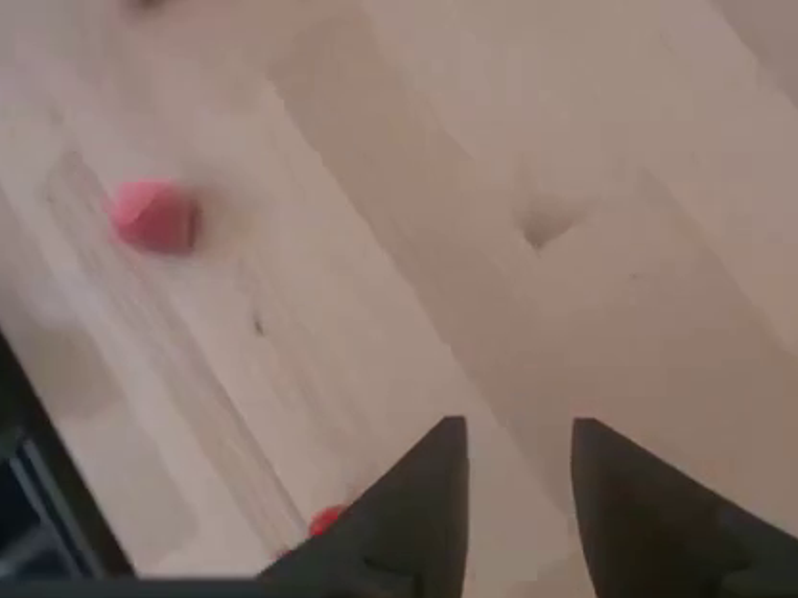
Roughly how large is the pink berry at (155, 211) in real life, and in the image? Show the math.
Actual size ≈ 3.0 cm
Opposite edges: (148, 252), (162, 180)
Size in pixels = sqrt((162 - 148)^2 + (252 - 180)^2) = 73 px
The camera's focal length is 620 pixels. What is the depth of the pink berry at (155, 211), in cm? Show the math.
Distance from the camera = focal length * actual size / size in pixels = 620 * 3.0 / 73 = 25.5 cm
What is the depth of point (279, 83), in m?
0.252
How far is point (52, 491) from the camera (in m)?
0.296
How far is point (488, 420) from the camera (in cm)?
23.1
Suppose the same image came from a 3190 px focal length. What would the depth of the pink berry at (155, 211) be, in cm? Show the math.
Distance from the camera = focal length * actual size / size in pixels = 3190 * 3.0 / 73 = 131.1 cm
